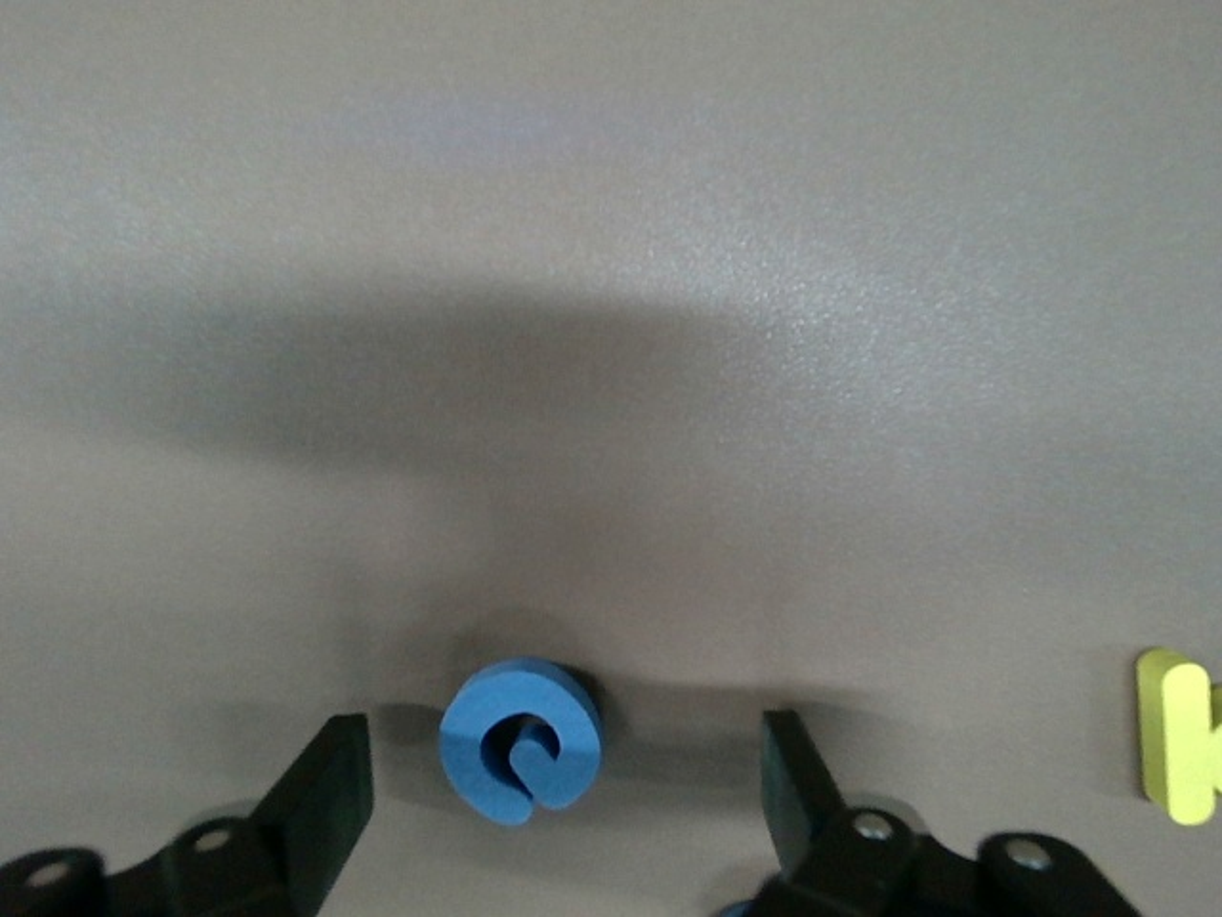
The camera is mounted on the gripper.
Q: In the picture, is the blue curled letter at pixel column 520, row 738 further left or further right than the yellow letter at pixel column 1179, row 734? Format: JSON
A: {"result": "left"}
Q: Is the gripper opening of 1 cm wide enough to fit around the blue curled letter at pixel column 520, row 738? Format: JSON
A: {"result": false}
